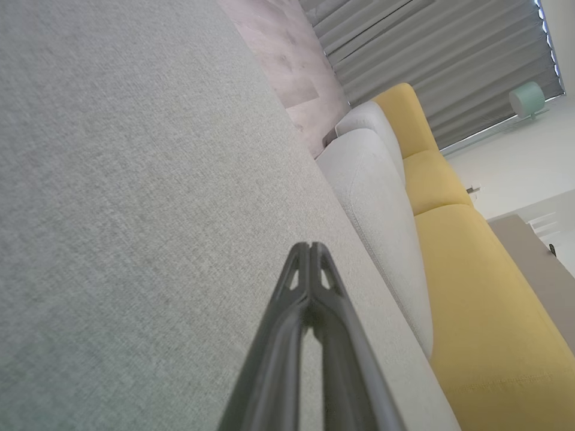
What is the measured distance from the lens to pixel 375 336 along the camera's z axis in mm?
308

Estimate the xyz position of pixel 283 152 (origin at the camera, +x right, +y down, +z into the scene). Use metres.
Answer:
(-0.004, -0.068, 0.318)

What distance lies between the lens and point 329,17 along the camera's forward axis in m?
3.175

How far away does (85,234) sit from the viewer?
125 millimetres

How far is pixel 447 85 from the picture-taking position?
3.098 metres

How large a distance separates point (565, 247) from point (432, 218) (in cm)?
83.1

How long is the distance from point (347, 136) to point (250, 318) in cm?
135.1

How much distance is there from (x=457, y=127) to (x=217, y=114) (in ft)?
12.210

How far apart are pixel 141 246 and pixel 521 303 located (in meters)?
1.066

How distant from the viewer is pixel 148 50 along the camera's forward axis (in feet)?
0.671

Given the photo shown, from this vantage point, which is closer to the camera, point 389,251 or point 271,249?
point 271,249

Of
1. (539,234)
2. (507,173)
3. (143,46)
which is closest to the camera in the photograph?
(143,46)

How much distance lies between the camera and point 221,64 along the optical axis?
0.941 ft

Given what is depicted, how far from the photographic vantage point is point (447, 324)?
87.5 cm

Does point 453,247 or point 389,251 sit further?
point 453,247

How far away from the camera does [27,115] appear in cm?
12.5

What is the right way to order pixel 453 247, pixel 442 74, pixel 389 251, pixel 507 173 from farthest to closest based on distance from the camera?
pixel 442 74 → pixel 507 173 → pixel 453 247 → pixel 389 251

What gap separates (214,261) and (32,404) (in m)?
0.096

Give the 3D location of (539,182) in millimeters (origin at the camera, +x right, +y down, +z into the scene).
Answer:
(1638, -217, 1763)

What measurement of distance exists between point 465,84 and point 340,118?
1606 millimetres

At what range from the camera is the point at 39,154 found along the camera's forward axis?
0.405ft

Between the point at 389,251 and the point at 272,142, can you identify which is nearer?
the point at 272,142

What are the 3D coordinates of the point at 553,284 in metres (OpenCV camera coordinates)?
(1.137, 0.295, 1.132)
